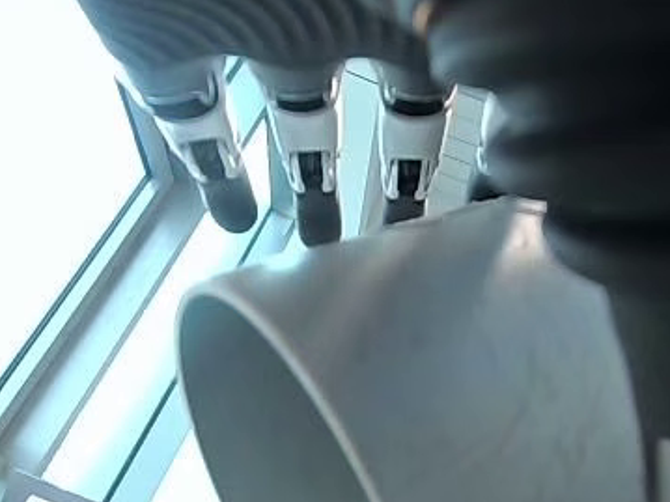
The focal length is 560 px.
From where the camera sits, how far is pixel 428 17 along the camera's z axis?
2.50 inches

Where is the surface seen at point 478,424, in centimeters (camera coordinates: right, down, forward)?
(2.2, 2.6, 8.3)

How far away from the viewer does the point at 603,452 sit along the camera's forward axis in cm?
8.8

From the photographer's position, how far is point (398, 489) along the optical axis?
2.97 inches

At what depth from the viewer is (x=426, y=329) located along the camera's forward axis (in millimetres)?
89

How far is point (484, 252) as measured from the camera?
103 mm

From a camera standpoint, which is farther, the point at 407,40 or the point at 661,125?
the point at 407,40

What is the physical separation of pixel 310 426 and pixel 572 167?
8.8 cm

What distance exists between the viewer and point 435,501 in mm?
76

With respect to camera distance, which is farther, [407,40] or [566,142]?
[407,40]

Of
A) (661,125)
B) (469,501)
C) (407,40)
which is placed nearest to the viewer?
(661,125)

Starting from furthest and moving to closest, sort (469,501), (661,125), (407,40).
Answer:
1. (407,40)
2. (469,501)
3. (661,125)

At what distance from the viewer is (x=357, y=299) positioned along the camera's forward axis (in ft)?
0.30

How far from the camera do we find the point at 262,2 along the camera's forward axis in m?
0.09

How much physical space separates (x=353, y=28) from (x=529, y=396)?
0.215ft

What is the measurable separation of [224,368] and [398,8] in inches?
3.03

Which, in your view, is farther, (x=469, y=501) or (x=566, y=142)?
(x=469, y=501)

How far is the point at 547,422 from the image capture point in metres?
0.09

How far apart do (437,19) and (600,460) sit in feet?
0.24

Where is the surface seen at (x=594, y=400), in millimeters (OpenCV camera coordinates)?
(44, 25, 89)

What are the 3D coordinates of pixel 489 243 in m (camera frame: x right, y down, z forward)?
(0.030, -0.002, 0.105)

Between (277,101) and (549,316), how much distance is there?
11.3cm
